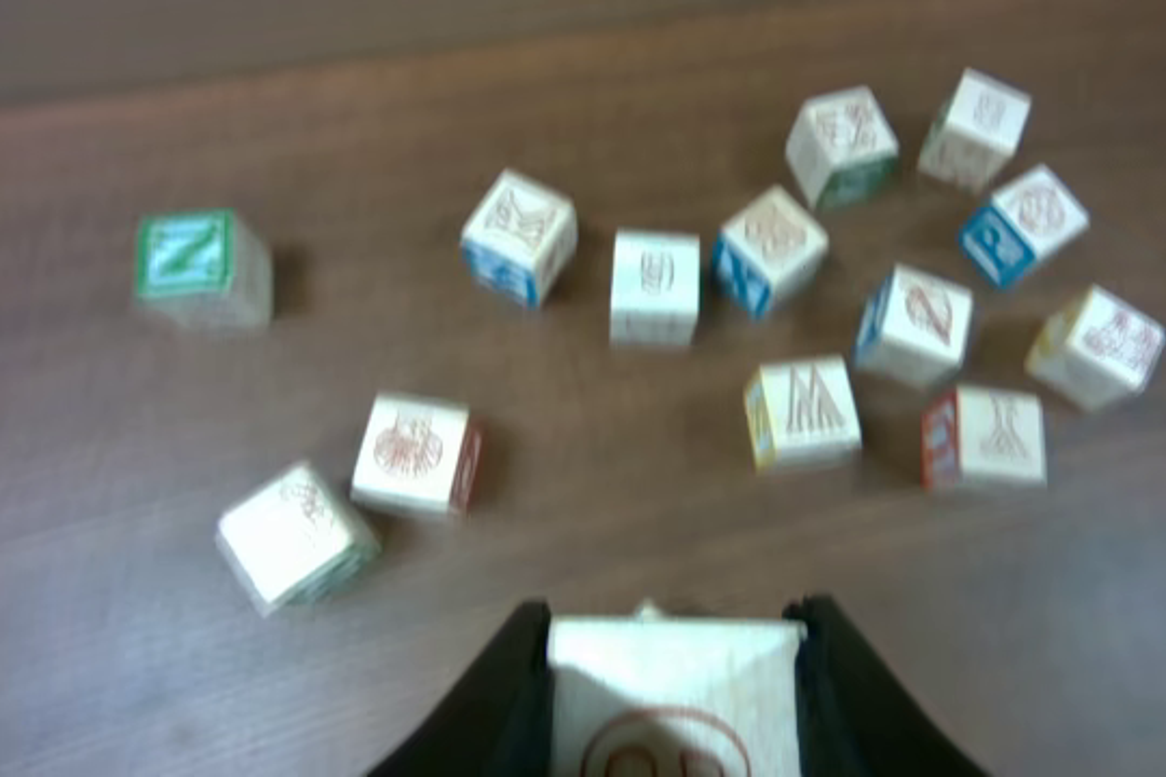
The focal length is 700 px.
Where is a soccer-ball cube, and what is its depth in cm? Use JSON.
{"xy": [1093, 357], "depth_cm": 25.1}
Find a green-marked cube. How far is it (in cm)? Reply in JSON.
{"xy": [199, 255], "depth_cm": 23.0}
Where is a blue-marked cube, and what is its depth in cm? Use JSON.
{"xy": [1031, 219], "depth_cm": 26.7}
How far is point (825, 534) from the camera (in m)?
0.251
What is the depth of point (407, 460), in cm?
21.6
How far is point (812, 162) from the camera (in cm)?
27.8
